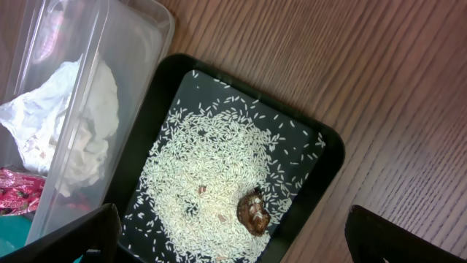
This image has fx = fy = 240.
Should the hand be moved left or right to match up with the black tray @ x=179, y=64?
Left.
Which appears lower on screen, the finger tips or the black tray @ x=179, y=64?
The finger tips.
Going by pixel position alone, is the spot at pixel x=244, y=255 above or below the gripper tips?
Below.
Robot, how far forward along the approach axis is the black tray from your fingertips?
Approx. 6.8 inches.
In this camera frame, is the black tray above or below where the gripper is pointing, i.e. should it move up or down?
Up.
